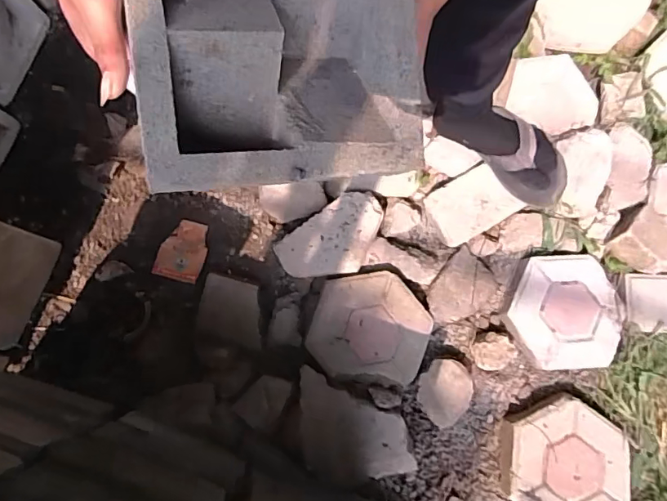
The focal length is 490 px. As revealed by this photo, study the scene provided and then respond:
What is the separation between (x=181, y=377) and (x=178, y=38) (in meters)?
0.655

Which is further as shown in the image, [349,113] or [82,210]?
[82,210]

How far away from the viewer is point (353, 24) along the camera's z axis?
39.0 cm

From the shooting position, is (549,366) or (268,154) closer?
(268,154)

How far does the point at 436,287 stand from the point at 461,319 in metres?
0.075

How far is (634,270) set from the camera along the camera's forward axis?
88.6 cm

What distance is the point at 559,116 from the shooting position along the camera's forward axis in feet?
3.088

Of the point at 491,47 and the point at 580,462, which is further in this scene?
the point at 580,462

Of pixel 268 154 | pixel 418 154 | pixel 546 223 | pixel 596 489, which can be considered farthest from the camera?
pixel 546 223

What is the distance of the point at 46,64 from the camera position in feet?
3.198

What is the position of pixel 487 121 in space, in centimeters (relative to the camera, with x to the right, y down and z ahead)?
(25.6, -21.4, 80.3)

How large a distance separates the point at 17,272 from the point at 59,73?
1.405 feet

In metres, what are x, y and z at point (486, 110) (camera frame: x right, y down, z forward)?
(0.253, -0.230, 0.797)

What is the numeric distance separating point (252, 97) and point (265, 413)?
1.957ft

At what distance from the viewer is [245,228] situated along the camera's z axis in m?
0.914

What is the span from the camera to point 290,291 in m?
0.897

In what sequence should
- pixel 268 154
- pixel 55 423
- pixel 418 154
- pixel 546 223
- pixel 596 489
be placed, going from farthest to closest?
pixel 546 223 → pixel 596 489 → pixel 55 423 → pixel 418 154 → pixel 268 154

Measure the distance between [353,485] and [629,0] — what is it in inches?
41.93

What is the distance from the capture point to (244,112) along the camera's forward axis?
36.6 cm

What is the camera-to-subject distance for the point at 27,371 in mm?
820

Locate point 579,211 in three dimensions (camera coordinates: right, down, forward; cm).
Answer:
(45.9, -7.3, 90.6)

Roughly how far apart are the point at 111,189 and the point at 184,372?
372 mm

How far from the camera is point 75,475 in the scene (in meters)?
0.530
